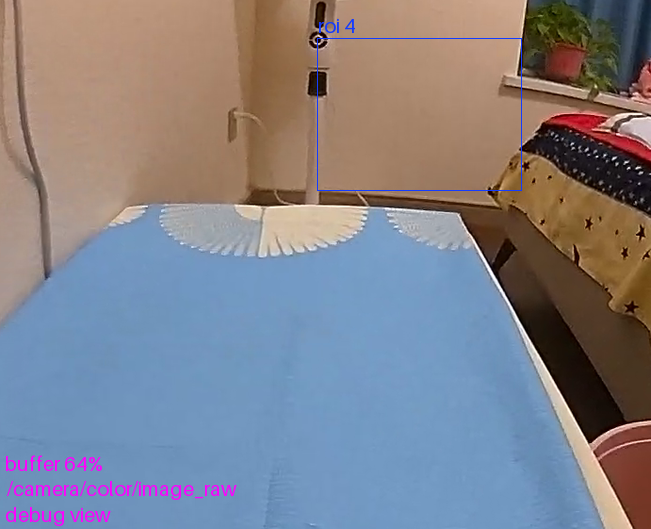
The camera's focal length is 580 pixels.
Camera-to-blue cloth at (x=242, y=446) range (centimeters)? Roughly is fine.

34 cm

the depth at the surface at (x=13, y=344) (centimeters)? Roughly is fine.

44 cm

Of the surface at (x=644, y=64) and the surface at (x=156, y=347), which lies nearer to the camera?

the surface at (x=156, y=347)

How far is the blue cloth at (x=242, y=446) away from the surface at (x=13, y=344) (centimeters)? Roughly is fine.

24 cm

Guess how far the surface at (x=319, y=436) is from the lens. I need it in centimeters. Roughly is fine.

35 cm

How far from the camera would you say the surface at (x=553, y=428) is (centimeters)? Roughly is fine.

35 cm

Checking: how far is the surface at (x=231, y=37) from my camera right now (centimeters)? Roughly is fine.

137 cm

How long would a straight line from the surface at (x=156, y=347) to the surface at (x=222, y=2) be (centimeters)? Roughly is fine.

102 cm

